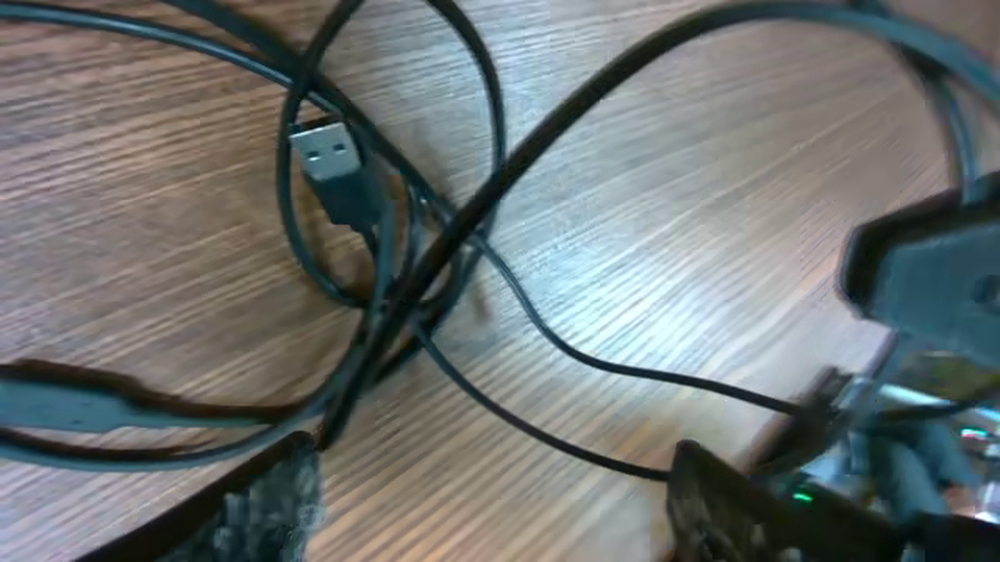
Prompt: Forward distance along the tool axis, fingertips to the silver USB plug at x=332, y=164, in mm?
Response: 58mm.

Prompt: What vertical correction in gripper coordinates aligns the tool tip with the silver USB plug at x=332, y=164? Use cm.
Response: 4.2cm up.

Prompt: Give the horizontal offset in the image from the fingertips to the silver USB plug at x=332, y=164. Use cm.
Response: 4.2cm to the left.

